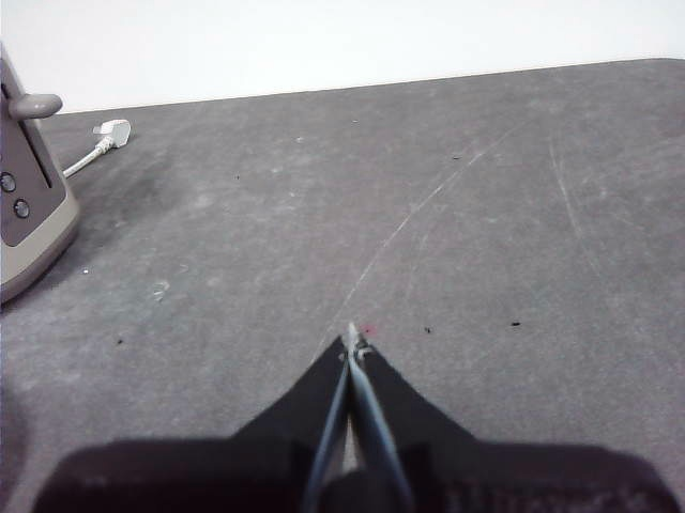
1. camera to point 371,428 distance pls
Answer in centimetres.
I'd estimate 9.4 cm.
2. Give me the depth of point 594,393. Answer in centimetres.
Its depth is about 24.7 cm.
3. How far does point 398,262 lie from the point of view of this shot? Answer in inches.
Its depth is about 14.0 in.
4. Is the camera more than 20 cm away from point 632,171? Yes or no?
Yes
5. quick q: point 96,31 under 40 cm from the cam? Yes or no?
No
